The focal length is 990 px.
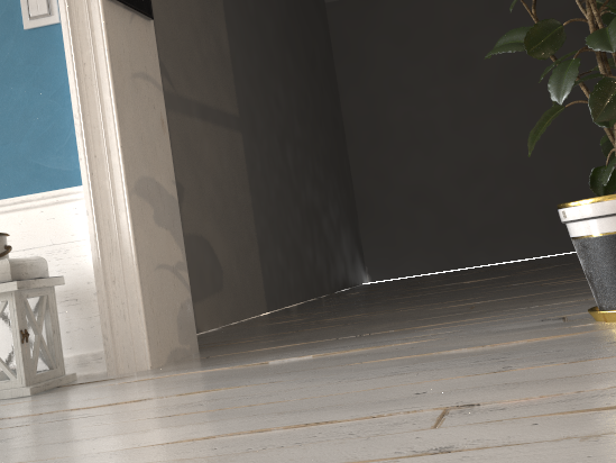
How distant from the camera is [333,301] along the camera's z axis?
6.06 metres

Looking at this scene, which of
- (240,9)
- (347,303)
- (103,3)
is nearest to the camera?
(103,3)

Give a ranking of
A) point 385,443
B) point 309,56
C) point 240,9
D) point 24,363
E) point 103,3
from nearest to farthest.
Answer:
point 385,443, point 24,363, point 103,3, point 240,9, point 309,56

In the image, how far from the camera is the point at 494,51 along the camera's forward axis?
261cm

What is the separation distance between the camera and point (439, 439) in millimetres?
1256

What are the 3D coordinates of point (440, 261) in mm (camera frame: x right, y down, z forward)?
(1194, 267, 8908)

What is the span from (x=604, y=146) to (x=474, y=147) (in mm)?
6298

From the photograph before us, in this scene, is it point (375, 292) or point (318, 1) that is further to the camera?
point (318, 1)

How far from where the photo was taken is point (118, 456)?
1545 millimetres

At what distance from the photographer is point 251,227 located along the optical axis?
19.2 ft

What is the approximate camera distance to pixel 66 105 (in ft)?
10.5

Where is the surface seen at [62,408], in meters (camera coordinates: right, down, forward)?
(-0.57, 0.41, 2.36)

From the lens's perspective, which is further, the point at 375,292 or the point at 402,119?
the point at 402,119

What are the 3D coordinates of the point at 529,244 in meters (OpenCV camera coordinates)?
(1.96, 0.12, 8.72)

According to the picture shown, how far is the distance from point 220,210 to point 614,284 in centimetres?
328

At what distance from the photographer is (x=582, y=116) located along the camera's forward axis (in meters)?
8.60

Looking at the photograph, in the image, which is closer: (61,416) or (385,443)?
(385,443)

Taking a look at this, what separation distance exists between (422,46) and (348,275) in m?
2.27

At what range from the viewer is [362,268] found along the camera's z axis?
8949 millimetres

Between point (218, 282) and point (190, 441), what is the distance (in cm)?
357

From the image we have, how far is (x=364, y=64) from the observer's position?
907cm

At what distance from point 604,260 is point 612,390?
94 cm

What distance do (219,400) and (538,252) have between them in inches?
276
